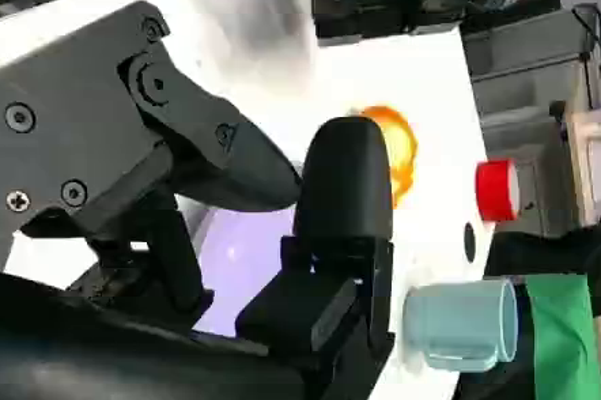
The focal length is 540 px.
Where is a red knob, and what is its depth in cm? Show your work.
Location: (495, 189)
Edge pixels: (497, 159), (497, 222)
Span in the image = 222 - 159 = 63 px
True span ≈ 9.4 cm
Depth = focal length · true span / span in the image = 540 · 9.4 / 63 = 80.6 cm
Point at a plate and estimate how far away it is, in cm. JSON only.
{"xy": [231, 261], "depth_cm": 28.9}
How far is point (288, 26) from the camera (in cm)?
36.6
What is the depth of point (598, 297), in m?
1.425
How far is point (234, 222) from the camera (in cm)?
28.9
